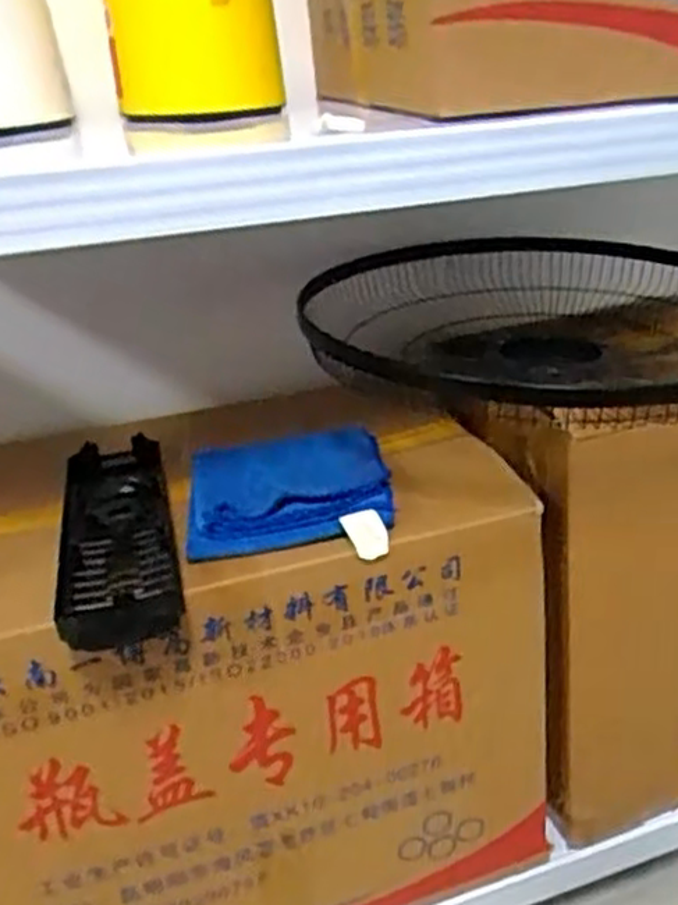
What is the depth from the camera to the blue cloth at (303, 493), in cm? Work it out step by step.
Edges: (187, 509), (389, 475)
Physical span across the view ≈ 19.2 cm
Apparent span = √((389 − 187)² + (509 − 475)²) = 205 px
Focal length ≈ 900 px
Distance = focal length × physical span / apparent span = 900 × 19.2 / 205 = 84.3 cm
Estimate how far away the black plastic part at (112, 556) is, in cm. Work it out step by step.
Edges: (92, 442), (119, 649)
Physical span across the view ≈ 18.7 cm
Apparent span = √((119 − 92)² + (649 − 442)²) = 209 px
Distance = focal length × physical span / apparent span = 900 × 18.7 / 209 = 80.5 cm
